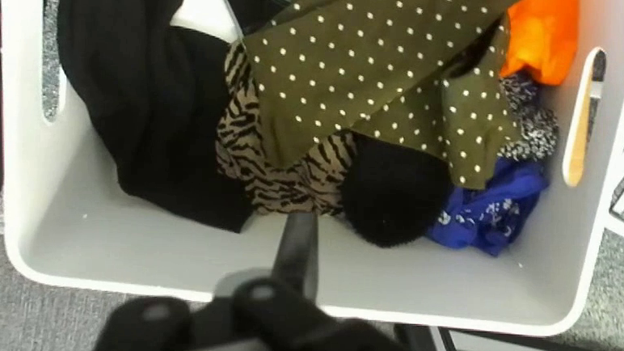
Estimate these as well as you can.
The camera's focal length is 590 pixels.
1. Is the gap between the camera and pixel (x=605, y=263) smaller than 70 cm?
No.
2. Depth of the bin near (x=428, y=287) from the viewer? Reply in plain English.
Somewhere near 43.7 cm.
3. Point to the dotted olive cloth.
(x=372, y=52)
